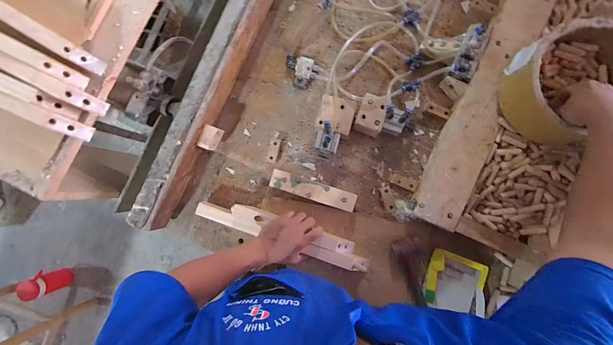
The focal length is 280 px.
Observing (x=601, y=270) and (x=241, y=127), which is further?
(x=241, y=127)

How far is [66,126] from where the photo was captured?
517 mm

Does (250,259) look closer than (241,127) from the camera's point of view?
Yes

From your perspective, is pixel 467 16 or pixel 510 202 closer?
pixel 510 202

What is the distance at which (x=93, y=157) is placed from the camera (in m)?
0.86

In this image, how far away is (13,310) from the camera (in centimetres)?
138.6

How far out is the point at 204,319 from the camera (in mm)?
274

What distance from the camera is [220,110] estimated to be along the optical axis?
0.72m

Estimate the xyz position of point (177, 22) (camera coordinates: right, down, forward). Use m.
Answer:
(-0.713, -0.826, 1.526)

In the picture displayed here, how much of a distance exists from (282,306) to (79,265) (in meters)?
1.72

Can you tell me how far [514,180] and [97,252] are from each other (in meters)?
1.95

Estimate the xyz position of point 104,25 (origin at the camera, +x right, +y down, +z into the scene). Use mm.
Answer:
(-417, -303, 569)

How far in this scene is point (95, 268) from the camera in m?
1.51

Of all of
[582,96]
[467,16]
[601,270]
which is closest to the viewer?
[601,270]

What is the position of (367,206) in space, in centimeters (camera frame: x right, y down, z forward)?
(15.3, 8.6, 69.3)

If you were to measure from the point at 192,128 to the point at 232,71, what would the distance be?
0.581ft

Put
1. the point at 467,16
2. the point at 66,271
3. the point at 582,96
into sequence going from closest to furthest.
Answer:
the point at 582,96 → the point at 467,16 → the point at 66,271

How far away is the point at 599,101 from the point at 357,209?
47.3cm

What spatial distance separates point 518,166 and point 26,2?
1.11 metres

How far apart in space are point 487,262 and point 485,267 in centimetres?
2.5

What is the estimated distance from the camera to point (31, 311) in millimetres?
1420

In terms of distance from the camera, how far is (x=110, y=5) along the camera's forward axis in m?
0.57

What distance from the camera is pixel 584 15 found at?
2.025 feet
